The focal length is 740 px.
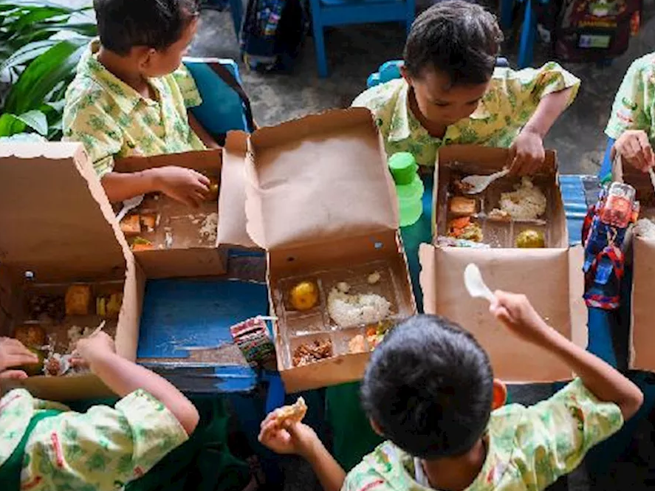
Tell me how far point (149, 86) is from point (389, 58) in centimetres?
180

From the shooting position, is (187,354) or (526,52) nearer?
(187,354)

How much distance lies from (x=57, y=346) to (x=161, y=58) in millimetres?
780

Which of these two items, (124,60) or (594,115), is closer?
(124,60)

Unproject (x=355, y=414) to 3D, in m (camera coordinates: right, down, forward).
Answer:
(0.07, 0.40, 1.74)

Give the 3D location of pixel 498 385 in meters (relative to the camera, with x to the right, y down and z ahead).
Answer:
(0.31, 0.26, 1.34)

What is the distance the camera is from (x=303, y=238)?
1693mm

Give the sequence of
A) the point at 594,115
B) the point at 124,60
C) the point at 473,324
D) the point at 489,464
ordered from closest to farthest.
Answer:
the point at 489,464, the point at 473,324, the point at 124,60, the point at 594,115

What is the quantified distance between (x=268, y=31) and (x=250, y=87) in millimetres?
315

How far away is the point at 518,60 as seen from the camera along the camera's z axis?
11.7 feet

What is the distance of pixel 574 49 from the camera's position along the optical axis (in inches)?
134

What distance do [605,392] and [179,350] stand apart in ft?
3.12

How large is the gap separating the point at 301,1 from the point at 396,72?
1496mm

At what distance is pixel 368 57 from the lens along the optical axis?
12.1 feet

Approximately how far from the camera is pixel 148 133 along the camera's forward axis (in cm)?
209

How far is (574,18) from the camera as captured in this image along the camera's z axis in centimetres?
327

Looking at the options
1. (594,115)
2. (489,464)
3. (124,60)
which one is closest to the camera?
(489,464)

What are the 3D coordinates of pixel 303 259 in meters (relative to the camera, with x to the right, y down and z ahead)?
(-0.06, 0.03, 1.77)

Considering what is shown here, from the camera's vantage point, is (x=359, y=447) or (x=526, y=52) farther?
(x=526, y=52)

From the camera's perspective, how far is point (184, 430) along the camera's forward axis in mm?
1483

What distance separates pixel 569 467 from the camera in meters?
1.35

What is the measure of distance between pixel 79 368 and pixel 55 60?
163 centimetres

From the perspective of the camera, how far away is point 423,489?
1279 millimetres
